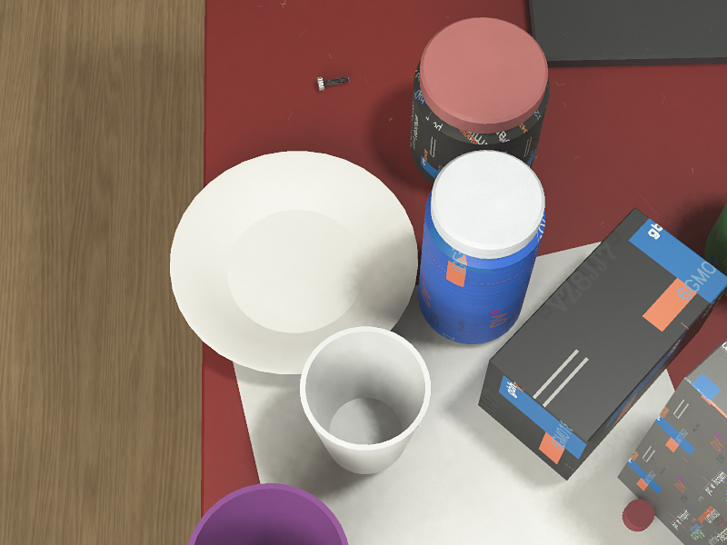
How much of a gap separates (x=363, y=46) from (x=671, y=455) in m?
0.375

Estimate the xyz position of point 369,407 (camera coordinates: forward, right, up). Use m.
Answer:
(0.743, 0.004, -0.082)

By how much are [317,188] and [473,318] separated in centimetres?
14.9

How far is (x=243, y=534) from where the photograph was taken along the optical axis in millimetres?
666

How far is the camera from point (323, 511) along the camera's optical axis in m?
0.621

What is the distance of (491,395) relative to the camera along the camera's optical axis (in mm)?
717

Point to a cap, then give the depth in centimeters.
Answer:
[638,515], 70.7 centimeters

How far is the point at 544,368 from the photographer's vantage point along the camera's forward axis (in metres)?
0.675

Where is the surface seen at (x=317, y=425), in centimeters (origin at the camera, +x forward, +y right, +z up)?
(65.5, -2.5, -8.2)

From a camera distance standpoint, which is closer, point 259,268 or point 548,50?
point 259,268

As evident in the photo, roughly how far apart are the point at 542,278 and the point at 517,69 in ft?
0.447

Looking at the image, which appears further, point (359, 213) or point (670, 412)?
point (359, 213)

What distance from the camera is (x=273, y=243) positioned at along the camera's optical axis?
0.791 metres

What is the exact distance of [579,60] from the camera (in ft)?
2.774

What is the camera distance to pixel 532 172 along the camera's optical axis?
2.171ft

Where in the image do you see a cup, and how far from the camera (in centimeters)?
(365, 396), 74.4 centimeters

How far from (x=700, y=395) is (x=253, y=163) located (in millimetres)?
347

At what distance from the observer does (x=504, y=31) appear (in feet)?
2.466

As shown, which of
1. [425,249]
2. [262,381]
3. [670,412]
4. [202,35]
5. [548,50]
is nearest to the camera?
[670,412]
